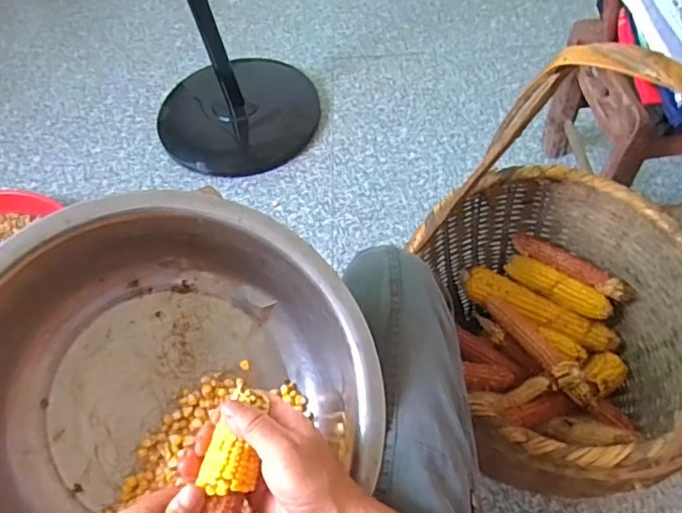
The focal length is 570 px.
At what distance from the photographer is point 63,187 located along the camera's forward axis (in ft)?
4.02

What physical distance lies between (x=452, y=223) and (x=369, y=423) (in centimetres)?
45.4

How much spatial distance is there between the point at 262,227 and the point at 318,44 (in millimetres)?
1068

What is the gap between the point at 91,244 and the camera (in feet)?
1.57

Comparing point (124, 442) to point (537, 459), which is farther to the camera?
point (537, 459)

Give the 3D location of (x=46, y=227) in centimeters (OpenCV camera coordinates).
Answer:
(-22.7, -2.2, 44.2)

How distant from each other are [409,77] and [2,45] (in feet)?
3.51

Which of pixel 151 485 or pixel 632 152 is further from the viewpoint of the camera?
pixel 632 152

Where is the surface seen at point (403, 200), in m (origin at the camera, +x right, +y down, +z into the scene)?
(0.124, -0.112, 1.143)

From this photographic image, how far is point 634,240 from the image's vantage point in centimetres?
79.9

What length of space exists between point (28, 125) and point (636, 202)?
1.28m

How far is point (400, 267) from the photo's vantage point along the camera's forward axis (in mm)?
551

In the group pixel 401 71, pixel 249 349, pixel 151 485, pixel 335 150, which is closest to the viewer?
pixel 151 485

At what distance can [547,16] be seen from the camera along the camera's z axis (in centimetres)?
140.7

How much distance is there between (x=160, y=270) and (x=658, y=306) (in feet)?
2.20

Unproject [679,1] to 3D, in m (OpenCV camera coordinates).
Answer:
(0.413, -0.311, 0.700)

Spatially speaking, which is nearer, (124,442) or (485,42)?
(124,442)

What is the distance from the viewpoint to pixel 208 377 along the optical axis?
54.2cm

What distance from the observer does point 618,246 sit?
82.4 centimetres

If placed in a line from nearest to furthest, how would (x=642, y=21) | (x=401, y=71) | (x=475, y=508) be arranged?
1. (x=475, y=508)
2. (x=642, y=21)
3. (x=401, y=71)

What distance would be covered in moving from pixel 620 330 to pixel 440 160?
0.49m

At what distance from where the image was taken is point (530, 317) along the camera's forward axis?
2.858 ft

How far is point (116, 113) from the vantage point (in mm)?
1337
